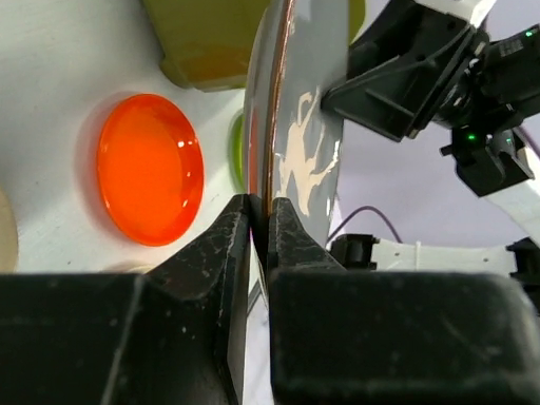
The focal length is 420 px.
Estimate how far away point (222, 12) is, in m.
0.382
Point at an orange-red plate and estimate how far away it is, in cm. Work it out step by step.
Pixel: (150, 157)
Edges: (150, 95), (150, 245)
Apparent size = 245 - 95 = 150 px
Physical size ≈ 14.7 cm
Distance from the camera = focal length × physical size / apparent size = 420 × 14.7 / 150 = 41.2 cm
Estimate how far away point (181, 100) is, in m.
0.486
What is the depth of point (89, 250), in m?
0.350
